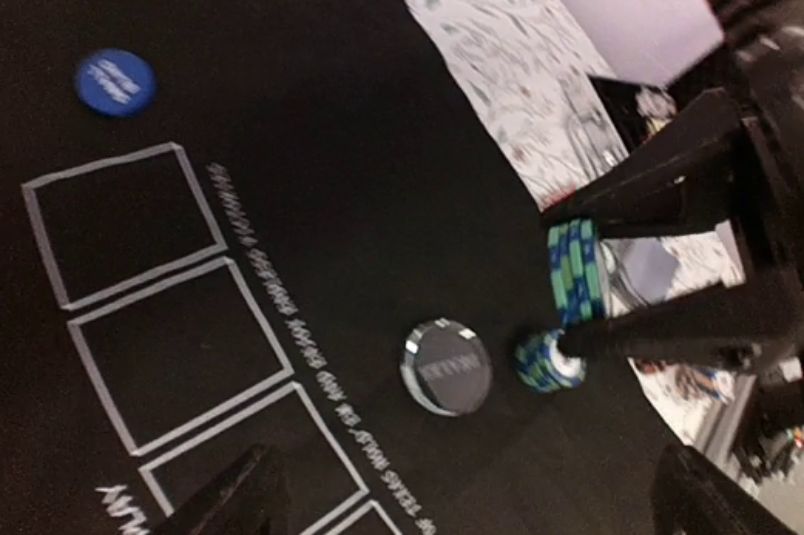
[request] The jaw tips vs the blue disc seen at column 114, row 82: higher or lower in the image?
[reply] Lower.
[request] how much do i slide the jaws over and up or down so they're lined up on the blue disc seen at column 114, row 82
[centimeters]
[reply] 21.2 cm left, 4.5 cm up.
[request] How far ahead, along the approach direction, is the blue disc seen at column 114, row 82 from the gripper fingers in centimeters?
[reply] 20.4 cm.
